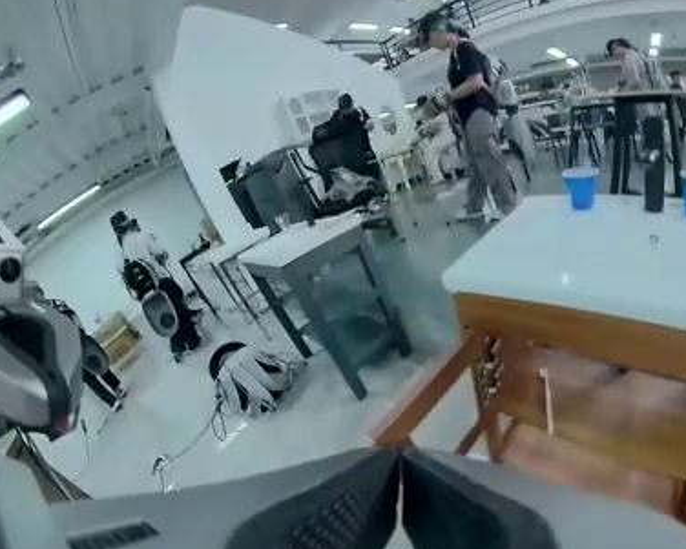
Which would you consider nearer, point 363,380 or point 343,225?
point 343,225

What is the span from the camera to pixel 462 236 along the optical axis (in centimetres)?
193.3

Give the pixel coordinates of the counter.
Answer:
(675, 281)

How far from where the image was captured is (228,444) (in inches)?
54.65

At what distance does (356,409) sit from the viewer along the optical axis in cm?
124.7

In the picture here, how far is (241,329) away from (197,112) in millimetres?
2335

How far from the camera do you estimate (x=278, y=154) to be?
8.274 ft

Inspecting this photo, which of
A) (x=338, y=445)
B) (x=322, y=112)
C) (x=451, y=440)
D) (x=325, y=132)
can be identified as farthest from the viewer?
(x=322, y=112)

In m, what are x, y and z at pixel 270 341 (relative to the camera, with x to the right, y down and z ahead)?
(-0.598, 0.537, 2.218)

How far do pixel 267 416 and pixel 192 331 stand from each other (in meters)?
1.99

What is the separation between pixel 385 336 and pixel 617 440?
3.696ft

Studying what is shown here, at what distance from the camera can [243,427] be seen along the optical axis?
4.810 ft

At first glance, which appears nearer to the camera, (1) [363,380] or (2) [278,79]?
(1) [363,380]

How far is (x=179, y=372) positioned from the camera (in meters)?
2.54

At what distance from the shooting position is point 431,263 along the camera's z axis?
5.849ft

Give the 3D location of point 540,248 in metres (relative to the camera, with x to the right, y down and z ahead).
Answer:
(0.315, -0.050, 0.373)

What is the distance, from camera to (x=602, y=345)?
237mm

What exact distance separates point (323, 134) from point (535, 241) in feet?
8.66
